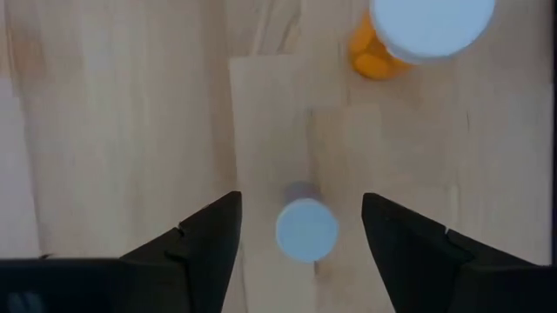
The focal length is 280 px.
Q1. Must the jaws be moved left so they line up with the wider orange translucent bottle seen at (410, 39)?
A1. No

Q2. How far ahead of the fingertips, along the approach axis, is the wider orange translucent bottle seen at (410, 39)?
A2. Roughly 1.9 centimeters

